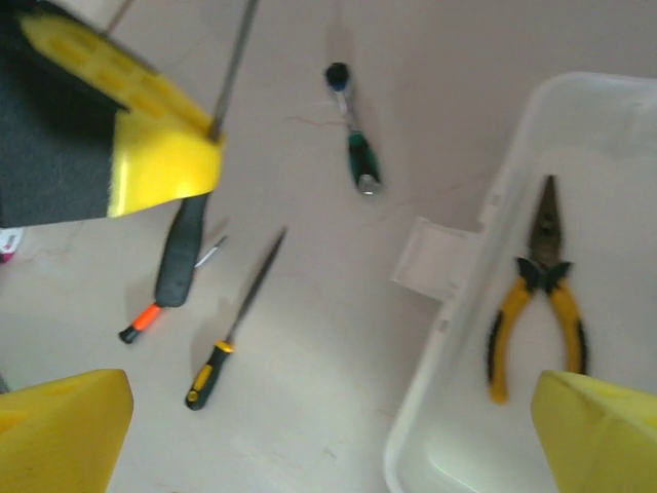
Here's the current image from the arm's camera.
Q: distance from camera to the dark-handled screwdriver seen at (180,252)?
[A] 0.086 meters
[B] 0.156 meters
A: B
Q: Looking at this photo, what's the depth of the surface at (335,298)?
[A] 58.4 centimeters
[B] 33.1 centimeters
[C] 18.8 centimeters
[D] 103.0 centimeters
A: B
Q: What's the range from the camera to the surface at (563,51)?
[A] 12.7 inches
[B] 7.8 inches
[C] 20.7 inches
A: A
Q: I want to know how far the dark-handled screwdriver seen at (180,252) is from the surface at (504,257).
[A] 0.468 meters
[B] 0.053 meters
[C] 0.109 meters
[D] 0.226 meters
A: D
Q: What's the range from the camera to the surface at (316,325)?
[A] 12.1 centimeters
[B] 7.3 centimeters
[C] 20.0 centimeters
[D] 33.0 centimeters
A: D
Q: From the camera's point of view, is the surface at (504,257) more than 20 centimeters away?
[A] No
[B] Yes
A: B
